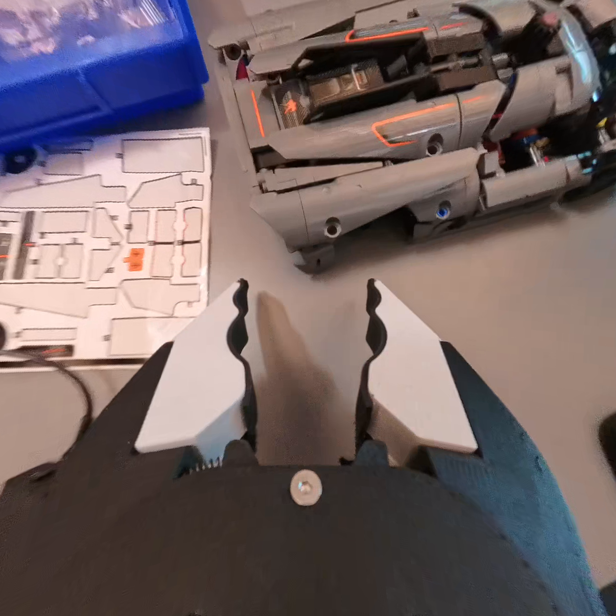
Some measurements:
Pixel (547, 29) lies at roughly 11 centimetres from the camera.
Along the optical axis, the table at (500, 321) is offset behind pixel (371, 391) by 10 centimetres.
The depth at pixel (593, 38) is 15 centimetres.
Measured from the camera, pixel (289, 431) is 16 centimetres away.
By my estimate, pixel (211, 132) is 19 centimetres from the camera.
Along the camera's viewing axis, pixel (325, 302) is 17 centimetres out.
The distance from the table at (500, 321) to pixel (608, 38) is 17 centimetres.
The distance between the lens and pixel (608, 38) is 14 centimetres.
